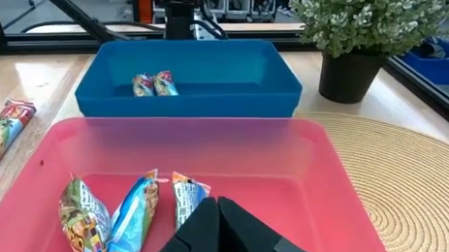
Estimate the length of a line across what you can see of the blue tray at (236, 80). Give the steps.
Actual size ≈ 25.3 cm
Edge pixels: (83, 78), (296, 78)
Size in pixels = 296 - 83 = 213 px
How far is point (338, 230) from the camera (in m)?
0.232
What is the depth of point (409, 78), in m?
0.491
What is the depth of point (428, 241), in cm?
26.7
